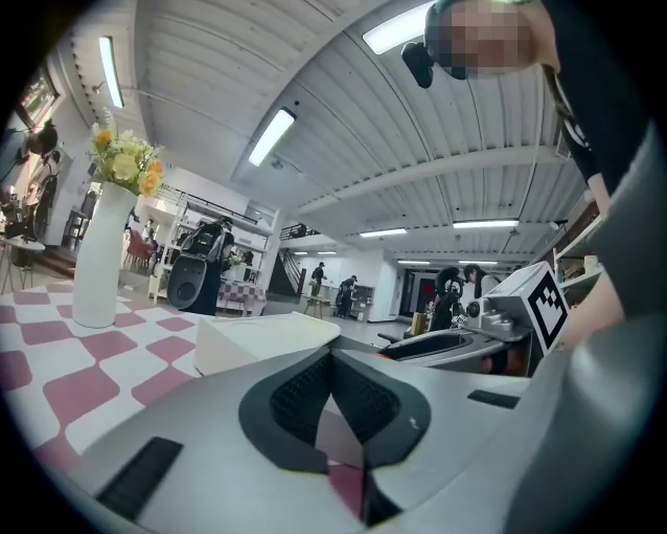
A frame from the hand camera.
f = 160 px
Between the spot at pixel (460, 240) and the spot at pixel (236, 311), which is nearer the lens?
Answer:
the spot at pixel (236, 311)
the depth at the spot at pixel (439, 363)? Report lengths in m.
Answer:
0.1 m
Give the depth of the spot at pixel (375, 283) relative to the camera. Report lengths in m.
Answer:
4.8 m
